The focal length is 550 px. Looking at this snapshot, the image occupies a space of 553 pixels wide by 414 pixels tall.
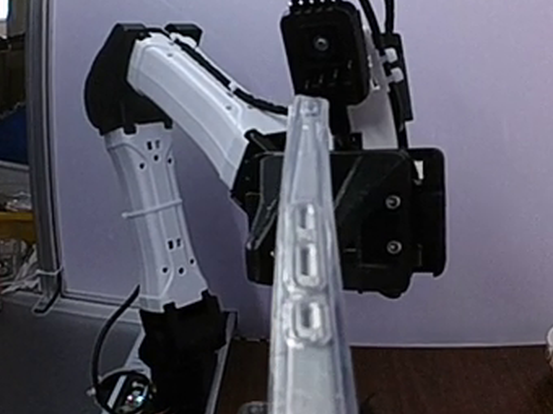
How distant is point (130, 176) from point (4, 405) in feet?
1.083

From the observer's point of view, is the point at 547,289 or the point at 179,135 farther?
the point at 547,289

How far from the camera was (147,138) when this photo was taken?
54.9 cm

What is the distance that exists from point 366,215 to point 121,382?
54.1 centimetres

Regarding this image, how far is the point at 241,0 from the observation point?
2.215ft

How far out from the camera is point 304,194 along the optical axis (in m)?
0.107

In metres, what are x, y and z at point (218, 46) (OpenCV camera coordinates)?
(-0.077, -0.209, 0.697)

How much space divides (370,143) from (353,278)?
0.124m

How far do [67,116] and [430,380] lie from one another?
2.033ft

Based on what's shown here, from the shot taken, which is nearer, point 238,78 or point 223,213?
point 238,78

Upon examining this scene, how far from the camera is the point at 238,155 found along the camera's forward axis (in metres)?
0.414

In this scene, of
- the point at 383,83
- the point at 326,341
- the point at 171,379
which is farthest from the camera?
the point at 171,379

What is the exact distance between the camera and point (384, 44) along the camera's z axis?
325 mm

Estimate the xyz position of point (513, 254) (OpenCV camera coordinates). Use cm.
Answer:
(35.5, 7.8, 78.3)

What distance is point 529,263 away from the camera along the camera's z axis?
788mm

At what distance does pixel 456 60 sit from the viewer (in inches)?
27.12

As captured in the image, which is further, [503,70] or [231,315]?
[231,315]

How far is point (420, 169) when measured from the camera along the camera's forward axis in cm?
26.6

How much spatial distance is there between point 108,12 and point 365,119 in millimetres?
502

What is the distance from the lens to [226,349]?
749 millimetres

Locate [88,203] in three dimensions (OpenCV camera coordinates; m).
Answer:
(-0.279, -0.001, 0.791)

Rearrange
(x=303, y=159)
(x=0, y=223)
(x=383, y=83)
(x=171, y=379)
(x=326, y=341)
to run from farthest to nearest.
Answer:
(x=0, y=223) > (x=171, y=379) > (x=383, y=83) > (x=303, y=159) > (x=326, y=341)

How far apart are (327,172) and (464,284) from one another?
2.443 ft
